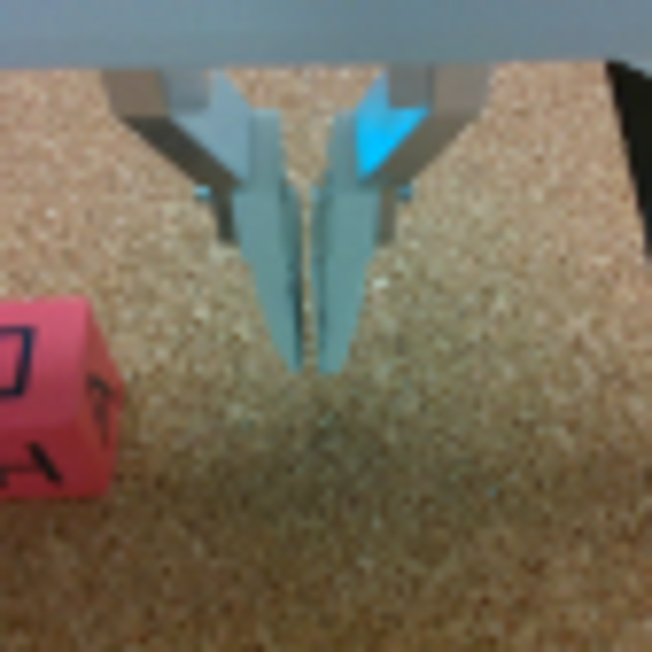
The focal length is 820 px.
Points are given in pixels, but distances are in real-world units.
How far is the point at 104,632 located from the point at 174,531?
0.027m

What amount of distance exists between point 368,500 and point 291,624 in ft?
0.115

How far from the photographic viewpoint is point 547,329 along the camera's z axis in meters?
0.234

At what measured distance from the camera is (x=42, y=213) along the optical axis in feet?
0.854

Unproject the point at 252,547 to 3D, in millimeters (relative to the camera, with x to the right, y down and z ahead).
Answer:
(-20, 53, 196)

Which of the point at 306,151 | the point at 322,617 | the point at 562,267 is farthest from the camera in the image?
the point at 306,151

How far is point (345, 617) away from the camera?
0.186 meters

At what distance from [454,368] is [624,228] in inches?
3.07

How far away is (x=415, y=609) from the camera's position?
0.188 metres

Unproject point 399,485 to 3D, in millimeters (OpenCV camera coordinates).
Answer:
(17, 40, 206)

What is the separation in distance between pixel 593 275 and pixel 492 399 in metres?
0.056

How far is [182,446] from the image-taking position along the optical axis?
212mm

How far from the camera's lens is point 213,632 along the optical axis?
185 millimetres

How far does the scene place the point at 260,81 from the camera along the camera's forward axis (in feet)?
0.988

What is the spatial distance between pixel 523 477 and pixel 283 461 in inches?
2.40

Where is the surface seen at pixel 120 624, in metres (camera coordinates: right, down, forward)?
(-0.048, 0.067, 0.186)

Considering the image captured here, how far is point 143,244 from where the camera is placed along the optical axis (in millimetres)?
253

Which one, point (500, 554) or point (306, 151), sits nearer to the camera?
point (500, 554)

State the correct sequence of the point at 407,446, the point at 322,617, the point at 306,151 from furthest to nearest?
1. the point at 306,151
2. the point at 407,446
3. the point at 322,617

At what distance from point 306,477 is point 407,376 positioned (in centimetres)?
4.1

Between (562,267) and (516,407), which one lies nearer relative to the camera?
(516,407)

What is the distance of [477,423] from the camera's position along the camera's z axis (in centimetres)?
21.6

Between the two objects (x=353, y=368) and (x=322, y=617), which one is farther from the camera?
(x=353, y=368)
